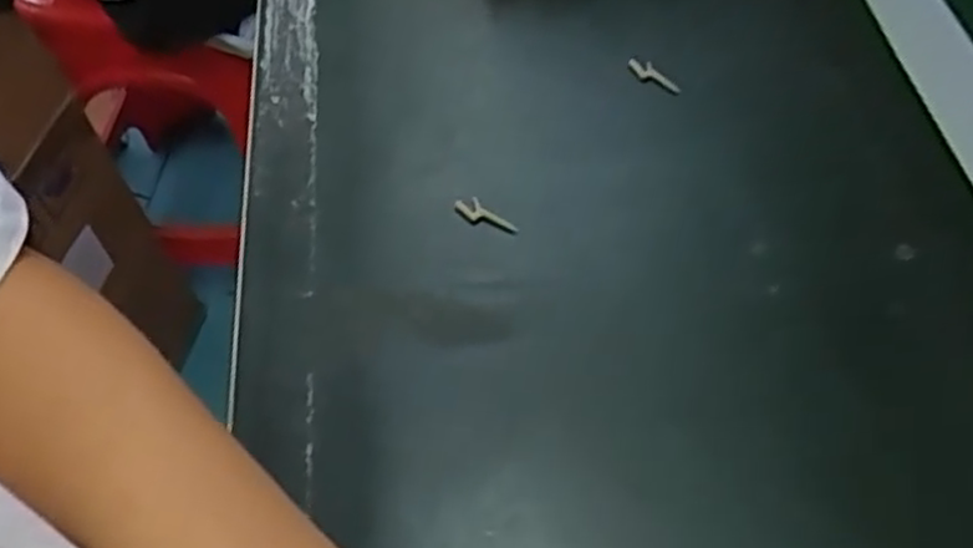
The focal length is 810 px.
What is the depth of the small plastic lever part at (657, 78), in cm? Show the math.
Endpoints: (627, 67), (679, 87)
Real size ≈ 2.6 cm
Apparent size = √((679 − 627)² + (87 − 67)²) = 56 px
Depth = focal length × real size / apparent size = 810 × 2.6 / 56 = 37.6 cm
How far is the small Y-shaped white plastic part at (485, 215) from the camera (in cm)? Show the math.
Endpoints: (454, 202), (518, 231)
Real size ≈ 3.0 cm
Apparent size = √((518 − 454)² + (231 − 202)²) = 70 px
Depth = focal length × real size / apparent size = 810 × 3.0 / 70 = 34.7 cm
